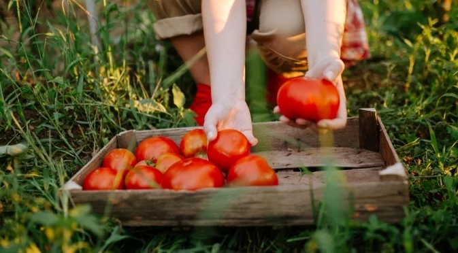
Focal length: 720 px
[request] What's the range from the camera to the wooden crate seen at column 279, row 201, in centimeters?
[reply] 104
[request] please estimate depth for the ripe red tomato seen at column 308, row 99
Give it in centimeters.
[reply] 113
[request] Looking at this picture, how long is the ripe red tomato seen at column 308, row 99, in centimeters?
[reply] 10
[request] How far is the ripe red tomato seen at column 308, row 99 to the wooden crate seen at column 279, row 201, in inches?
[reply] 7
